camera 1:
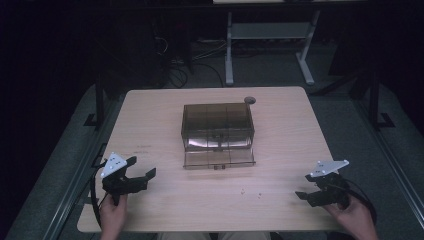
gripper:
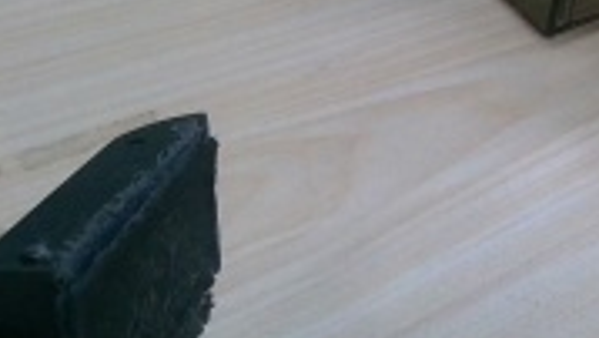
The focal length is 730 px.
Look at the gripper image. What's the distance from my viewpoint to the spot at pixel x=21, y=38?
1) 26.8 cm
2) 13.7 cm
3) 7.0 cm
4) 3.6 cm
1) 26.8 cm
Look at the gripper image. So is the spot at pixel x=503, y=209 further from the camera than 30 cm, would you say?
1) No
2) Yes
1) No
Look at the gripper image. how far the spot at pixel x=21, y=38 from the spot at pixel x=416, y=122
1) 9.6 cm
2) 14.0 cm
2) 14.0 cm
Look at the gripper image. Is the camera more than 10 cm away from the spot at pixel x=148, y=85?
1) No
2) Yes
2) Yes
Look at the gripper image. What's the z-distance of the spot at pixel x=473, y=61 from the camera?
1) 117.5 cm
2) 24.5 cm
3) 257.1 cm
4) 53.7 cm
2) 24.5 cm
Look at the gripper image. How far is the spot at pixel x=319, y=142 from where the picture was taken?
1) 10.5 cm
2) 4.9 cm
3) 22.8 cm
3) 22.8 cm
